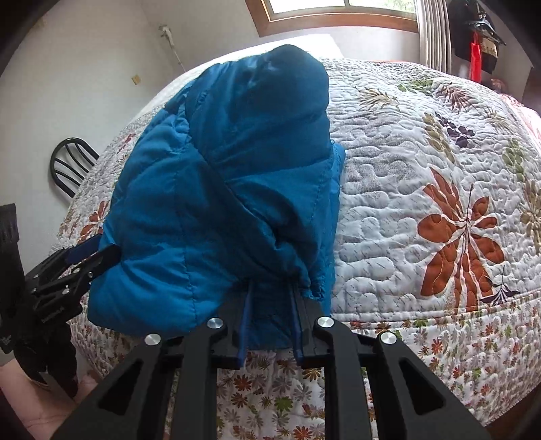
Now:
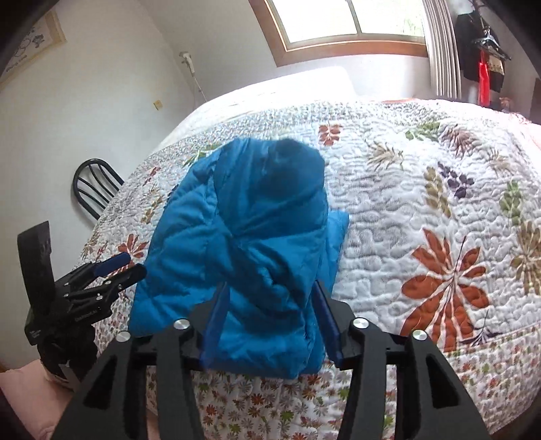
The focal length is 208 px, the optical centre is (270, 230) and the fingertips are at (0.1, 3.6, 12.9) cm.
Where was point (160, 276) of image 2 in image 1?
[124, 231]
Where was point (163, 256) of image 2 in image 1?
[126, 206]
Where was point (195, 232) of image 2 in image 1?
[161, 167]
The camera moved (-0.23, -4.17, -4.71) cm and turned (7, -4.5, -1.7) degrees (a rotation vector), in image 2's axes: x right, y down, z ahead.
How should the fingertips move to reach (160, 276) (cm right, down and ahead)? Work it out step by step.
Match in image 1: (124, 231)
Lens distortion: too large to triangulate
Depth by eye ≈ 19.2 cm
Right of the camera ≈ -11.6 cm
Down from the camera ≈ 4.7 cm
Offset = (right, down, depth) - fingertips = (-11.6, 4.7, 19.2) - (0.1, 3.6, 12.9) = (-11.7, 1.1, 6.3) cm
Between the fingers? no
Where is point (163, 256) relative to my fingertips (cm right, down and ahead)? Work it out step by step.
Match in image 1: (126, 206)
Lens distortion: too large to triangulate
Depth by eye ≈ 19.7 cm
Right of the camera ≈ -11.3 cm
Down from the camera ≈ 2.7 cm
Offset = (right, down, depth) - fingertips = (-11.3, 2.7, 19.7) - (0.1, 3.6, 12.9) = (-11.4, -0.9, 6.8) cm
Between the fingers? no
